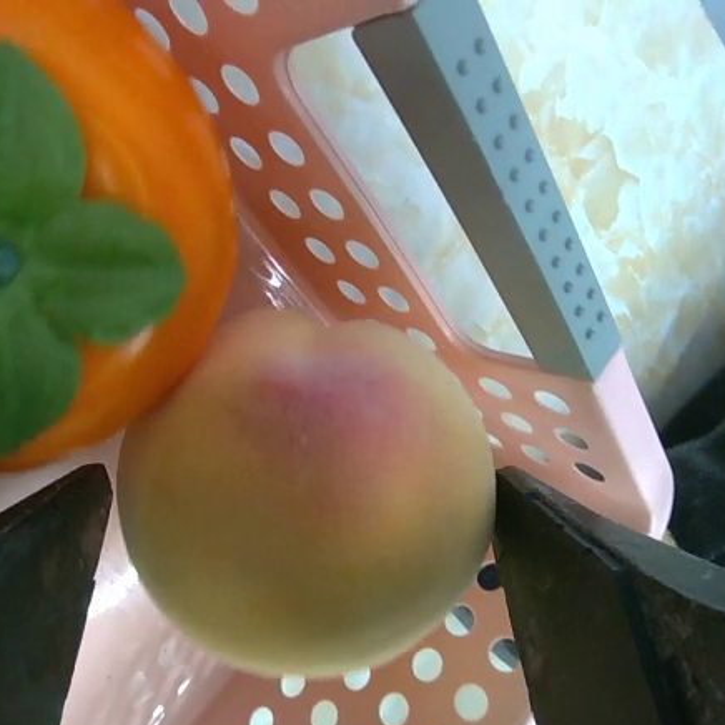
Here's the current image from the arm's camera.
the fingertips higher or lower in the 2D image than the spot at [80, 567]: higher
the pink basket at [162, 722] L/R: left
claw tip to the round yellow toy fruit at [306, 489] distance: 46 millimeters
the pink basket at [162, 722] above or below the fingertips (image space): below
